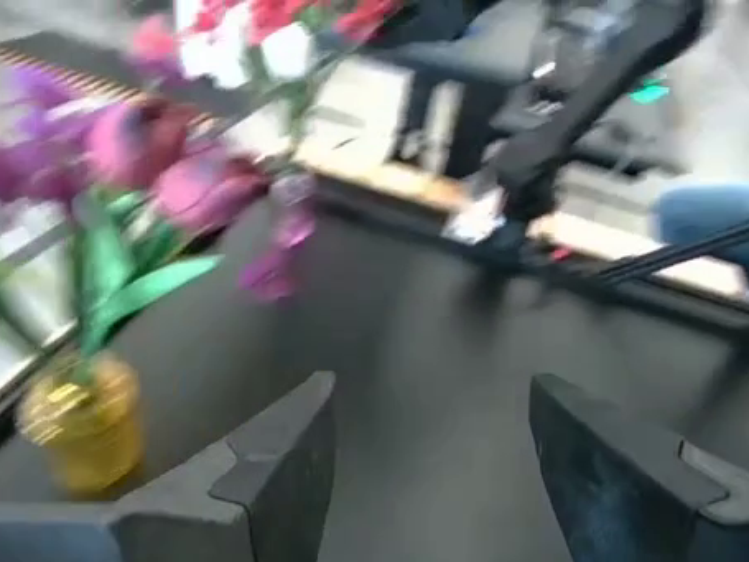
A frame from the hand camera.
Input: Is the gold vase inside 80 cm of the manipulator's finger tips?
Output: Yes
